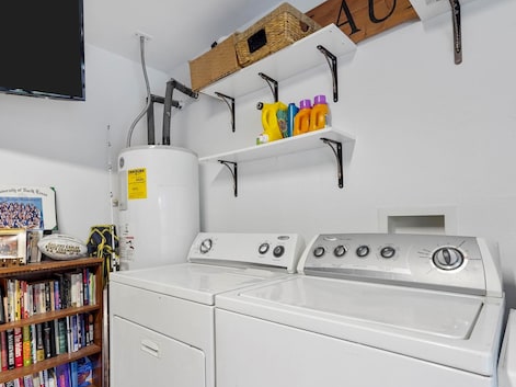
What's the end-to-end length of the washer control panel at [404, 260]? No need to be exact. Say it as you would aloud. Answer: Sixty-three centimetres.
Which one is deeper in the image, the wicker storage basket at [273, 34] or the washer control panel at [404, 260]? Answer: The wicker storage basket.
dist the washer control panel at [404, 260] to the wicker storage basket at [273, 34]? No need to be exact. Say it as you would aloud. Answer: One hundred ten centimetres.
